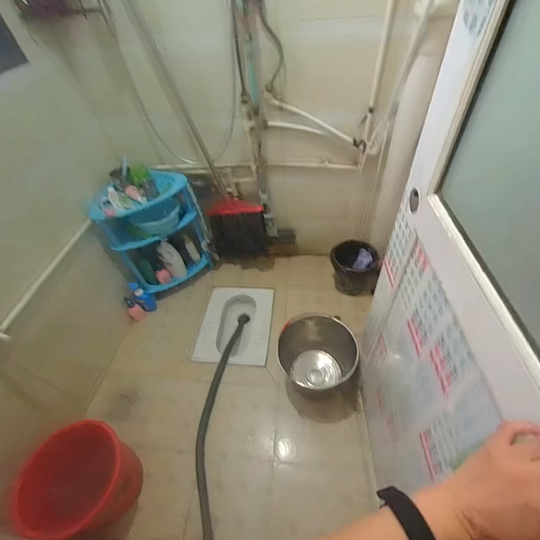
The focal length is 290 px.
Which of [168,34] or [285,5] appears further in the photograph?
[168,34]

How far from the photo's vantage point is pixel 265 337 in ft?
5.113

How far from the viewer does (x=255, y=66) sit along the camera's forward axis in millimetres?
1202

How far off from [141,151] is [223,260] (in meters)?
0.780

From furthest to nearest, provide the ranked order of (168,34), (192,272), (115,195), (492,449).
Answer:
1. (192,272)
2. (115,195)
3. (168,34)
4. (492,449)

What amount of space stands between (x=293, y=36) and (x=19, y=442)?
1807 mm

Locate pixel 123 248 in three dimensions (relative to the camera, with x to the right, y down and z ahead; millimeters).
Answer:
(-780, -116, 1549)

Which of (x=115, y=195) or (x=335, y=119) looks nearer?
(x=335, y=119)

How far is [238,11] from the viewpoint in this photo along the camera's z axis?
106.2cm

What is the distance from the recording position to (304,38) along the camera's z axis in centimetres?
114.0

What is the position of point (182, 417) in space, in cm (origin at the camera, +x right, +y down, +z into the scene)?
(-38.5, 64.8, 127.9)

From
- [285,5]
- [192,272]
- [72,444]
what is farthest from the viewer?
[192,272]

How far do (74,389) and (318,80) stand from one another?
5.554ft

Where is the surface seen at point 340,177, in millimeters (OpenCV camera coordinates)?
(364, -480, 1512)

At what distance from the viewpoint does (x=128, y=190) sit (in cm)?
146.2

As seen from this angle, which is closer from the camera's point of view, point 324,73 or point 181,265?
point 324,73

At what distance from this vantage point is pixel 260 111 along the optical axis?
1330 millimetres

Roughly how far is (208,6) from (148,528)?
1.972 m

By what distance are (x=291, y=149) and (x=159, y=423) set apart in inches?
55.33

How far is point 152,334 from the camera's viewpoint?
1.609 m

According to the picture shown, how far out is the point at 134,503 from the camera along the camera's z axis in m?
1.069

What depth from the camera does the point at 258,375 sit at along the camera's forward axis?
1459 mm

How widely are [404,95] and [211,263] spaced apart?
1356 millimetres
